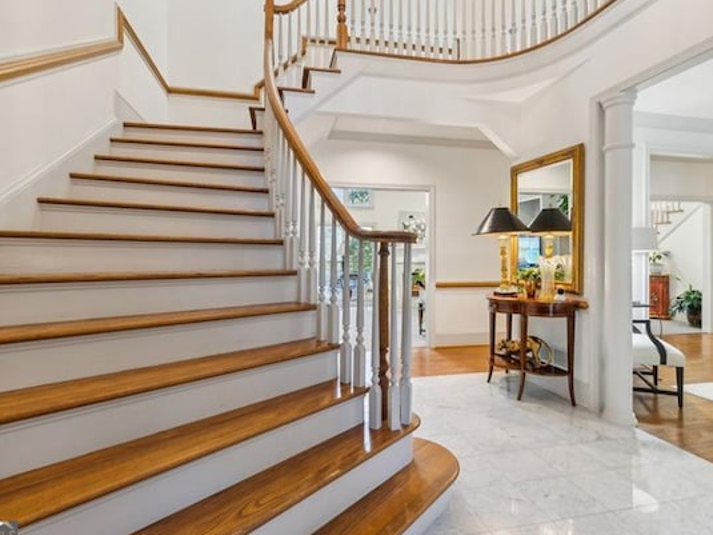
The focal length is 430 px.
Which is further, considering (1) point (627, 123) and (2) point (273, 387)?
(1) point (627, 123)

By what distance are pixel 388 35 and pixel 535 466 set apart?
3596 mm

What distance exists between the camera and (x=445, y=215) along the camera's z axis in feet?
18.0

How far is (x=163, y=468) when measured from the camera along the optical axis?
1.20 m

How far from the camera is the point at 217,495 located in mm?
1348

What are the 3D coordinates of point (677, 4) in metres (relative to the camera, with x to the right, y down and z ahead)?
(1.81, -1.48, 2.37)

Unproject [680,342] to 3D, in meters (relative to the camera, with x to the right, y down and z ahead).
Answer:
(4.33, 0.99, 5.66)

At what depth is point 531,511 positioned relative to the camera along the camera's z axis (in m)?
1.89

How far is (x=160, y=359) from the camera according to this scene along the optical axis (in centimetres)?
162

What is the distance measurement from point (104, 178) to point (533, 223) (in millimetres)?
3037

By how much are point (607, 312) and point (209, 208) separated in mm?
2718

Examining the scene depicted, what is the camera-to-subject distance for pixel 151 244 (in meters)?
2.07

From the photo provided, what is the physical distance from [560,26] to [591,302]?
2194mm

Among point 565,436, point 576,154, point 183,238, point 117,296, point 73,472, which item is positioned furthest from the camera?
point 576,154

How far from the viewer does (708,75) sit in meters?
3.14

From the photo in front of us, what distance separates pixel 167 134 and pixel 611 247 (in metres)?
3.39

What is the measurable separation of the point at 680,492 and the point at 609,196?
180cm

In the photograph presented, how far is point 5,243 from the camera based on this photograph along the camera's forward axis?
70.3 inches

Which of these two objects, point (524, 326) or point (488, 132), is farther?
point (488, 132)

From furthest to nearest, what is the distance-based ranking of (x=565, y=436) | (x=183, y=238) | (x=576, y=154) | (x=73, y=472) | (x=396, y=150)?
1. (x=396, y=150)
2. (x=576, y=154)
3. (x=565, y=436)
4. (x=183, y=238)
5. (x=73, y=472)

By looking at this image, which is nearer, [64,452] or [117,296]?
[64,452]

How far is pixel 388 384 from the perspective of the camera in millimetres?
1911

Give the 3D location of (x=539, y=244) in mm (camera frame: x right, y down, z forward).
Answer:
(1630, -204, 3783)
